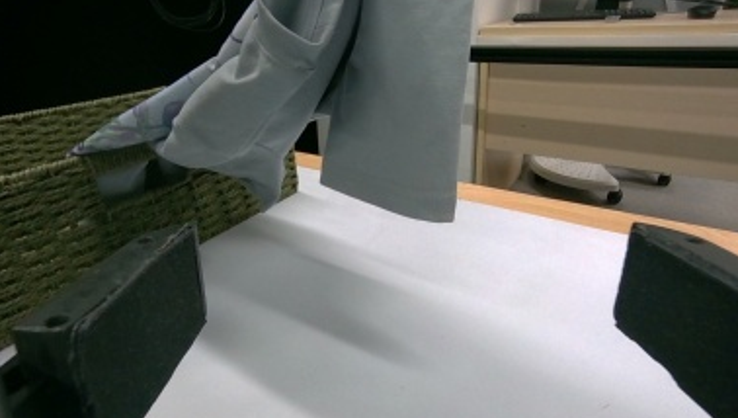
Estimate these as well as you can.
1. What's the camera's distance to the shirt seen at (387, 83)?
26.7 centimetres.
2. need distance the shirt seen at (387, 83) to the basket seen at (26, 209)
27.9 centimetres.
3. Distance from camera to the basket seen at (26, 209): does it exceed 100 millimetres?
Yes.
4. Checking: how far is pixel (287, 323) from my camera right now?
31.9 centimetres.
